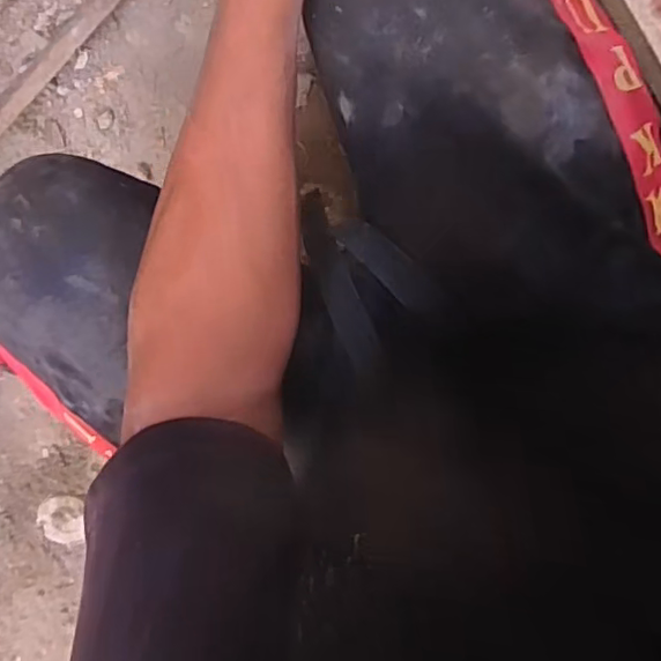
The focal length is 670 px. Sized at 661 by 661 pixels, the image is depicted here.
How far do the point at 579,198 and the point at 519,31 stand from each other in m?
0.09

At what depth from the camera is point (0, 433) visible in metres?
0.73

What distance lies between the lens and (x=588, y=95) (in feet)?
1.13

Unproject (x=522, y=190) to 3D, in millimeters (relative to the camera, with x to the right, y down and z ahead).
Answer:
(94, -75, 358)

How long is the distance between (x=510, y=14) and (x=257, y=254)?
164 millimetres

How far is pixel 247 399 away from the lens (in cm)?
32.2

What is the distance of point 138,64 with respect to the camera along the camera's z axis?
61.6cm

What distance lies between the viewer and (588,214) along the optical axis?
369 mm

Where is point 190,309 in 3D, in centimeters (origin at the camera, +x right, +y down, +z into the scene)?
(-6.7, -1.1, 31.2)

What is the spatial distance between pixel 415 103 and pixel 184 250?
139 mm

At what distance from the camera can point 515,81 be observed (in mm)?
327

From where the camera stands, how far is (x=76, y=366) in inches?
14.24

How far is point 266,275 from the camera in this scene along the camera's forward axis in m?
0.32

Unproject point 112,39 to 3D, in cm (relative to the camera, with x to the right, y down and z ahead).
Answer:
(-21.6, -28.8, 59.9)

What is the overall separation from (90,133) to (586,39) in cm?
47.2

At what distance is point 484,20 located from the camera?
311 mm
